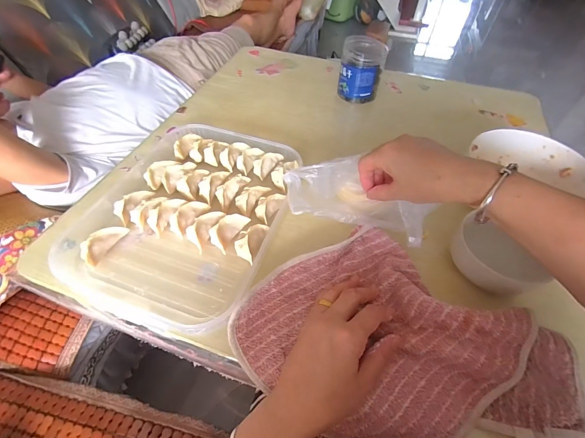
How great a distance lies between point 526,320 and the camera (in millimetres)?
292

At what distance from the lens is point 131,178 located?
1.383ft

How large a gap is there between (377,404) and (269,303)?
14.3cm

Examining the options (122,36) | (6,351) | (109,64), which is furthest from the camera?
(122,36)

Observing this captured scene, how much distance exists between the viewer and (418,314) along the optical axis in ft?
1.00

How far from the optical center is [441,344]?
281 millimetres

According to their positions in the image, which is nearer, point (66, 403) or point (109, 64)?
point (66, 403)

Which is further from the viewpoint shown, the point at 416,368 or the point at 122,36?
the point at 122,36

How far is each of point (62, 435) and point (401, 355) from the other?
1.861 feet

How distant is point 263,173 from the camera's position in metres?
0.45

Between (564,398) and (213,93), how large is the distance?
0.69 metres

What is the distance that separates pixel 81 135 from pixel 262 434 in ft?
2.70

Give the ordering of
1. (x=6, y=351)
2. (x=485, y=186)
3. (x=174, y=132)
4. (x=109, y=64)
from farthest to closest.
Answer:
1. (x=109, y=64)
2. (x=6, y=351)
3. (x=174, y=132)
4. (x=485, y=186)

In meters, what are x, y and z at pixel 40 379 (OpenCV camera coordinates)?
(-0.473, 0.301, 0.546)

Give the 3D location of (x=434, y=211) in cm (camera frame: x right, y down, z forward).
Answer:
(19.0, -0.9, 38.9)

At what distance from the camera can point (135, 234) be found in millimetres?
384

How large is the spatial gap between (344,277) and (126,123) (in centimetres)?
76.9

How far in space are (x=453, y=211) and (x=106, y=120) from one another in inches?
33.43

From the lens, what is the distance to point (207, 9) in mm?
1669

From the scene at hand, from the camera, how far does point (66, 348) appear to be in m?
0.58

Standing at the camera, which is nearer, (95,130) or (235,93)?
(235,93)

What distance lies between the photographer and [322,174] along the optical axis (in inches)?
15.24

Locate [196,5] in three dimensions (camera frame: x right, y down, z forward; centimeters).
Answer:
(-53.3, -118.9, 162.3)
